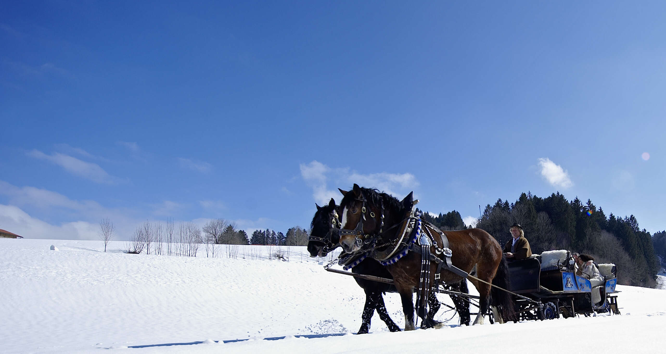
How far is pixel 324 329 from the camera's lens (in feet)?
32.1

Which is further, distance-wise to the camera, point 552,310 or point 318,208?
point 552,310

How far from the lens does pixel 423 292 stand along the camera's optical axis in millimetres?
4805

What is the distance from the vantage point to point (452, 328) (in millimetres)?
3566

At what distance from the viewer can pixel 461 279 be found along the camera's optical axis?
560cm

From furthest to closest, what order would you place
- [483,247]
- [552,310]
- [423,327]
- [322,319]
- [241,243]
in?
[241,243]
[322,319]
[552,310]
[483,247]
[423,327]

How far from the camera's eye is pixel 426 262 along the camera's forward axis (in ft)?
16.1

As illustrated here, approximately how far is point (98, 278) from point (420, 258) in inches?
772

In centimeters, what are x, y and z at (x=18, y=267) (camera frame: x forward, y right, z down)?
(2053, -1598, 458)

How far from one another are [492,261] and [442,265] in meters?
1.26

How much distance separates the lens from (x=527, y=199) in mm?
52906

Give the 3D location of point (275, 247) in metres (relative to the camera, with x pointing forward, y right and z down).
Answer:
(45.16, -6.41, 7.86)

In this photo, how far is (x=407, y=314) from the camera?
15.5 feet

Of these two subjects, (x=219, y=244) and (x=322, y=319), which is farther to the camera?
(x=219, y=244)

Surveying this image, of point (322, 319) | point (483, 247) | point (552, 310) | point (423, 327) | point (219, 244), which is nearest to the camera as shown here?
point (423, 327)

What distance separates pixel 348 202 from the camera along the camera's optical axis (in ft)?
16.3

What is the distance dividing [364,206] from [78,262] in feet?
76.8

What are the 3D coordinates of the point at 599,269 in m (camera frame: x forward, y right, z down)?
(9.59, 6.31, 2.20)

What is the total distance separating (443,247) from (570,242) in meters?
55.4

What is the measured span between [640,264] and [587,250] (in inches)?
507

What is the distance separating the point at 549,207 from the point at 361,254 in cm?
5978

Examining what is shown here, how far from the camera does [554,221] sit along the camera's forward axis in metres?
54.6

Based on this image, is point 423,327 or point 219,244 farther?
point 219,244
